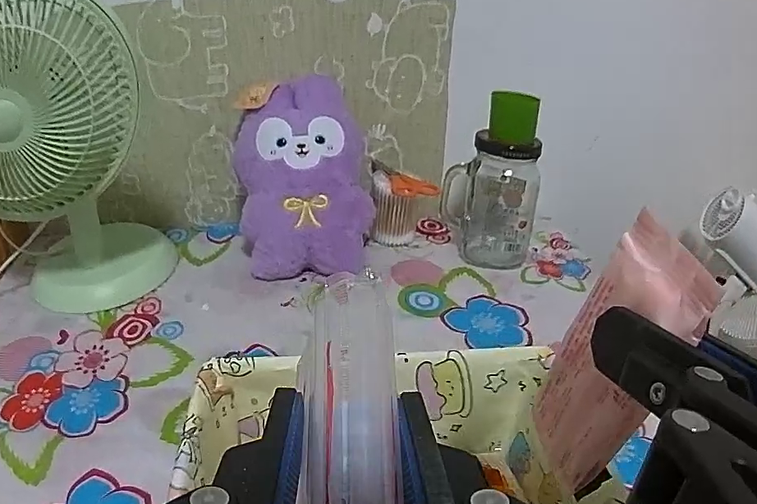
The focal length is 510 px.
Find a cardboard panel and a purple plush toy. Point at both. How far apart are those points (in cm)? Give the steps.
Cardboard panel: pixel (289, 45), depth ≈ 53.2 cm
Purple plush toy: pixel (303, 185), depth ≈ 48.9 cm
Difference across the image ≈ 17.3 cm
Depth difference = 53.2 - 48.9 = 4.3 cm
Total distance = √(difference across the image² + depth difference²) = √(17.3² + 4.3²) = 17.8 cm
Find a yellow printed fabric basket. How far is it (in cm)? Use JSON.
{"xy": [240, 398], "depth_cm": 26.5}
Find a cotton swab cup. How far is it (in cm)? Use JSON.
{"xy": [396, 213], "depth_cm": 56.0}
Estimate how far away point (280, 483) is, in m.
0.081
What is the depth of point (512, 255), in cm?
52.6
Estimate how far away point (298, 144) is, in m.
0.498
